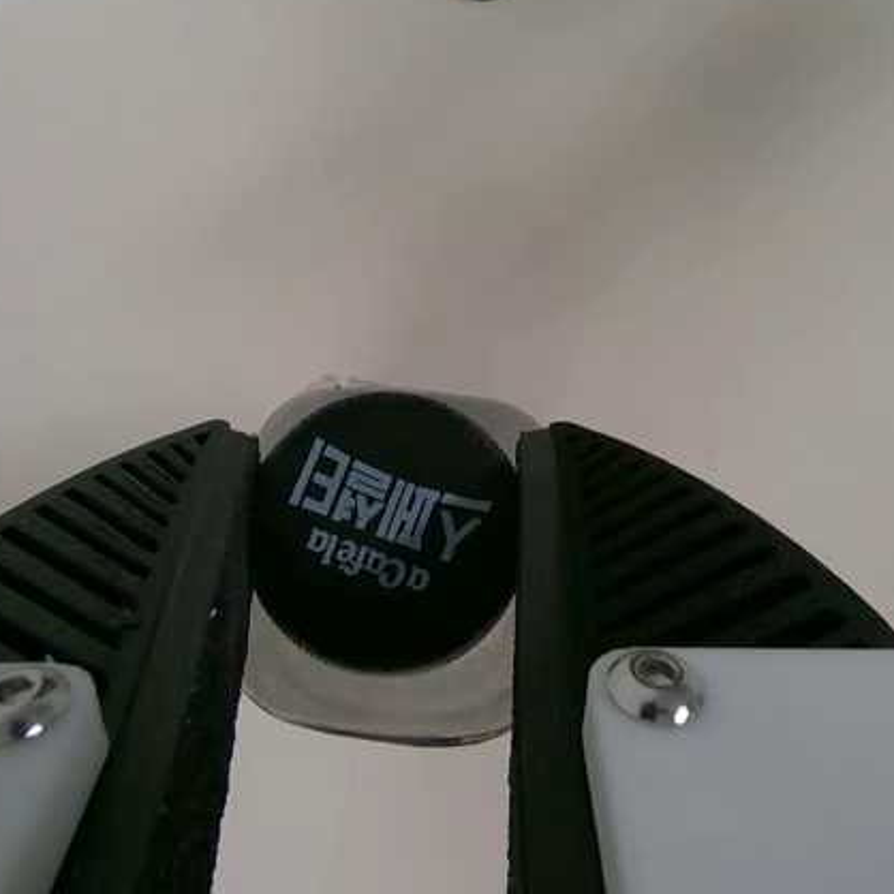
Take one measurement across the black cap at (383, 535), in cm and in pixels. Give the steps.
Physical span: about 3.8 cm
Opposite edges: (383, 392), (383, 670)
Span in pixels = 670 - 392 = 278 px
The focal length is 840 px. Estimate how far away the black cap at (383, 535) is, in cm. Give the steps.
Depth = focal length * physical span / span in pixels = 840 * 3.8 / 278 = 11.5 cm
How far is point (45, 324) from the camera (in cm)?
32.7
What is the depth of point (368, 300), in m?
0.337
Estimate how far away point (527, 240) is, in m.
0.350
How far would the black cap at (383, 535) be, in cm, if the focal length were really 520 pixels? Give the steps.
Depth = focal length * physical span / span in pixels = 520 * 3.8 / 278 = 7.1 cm
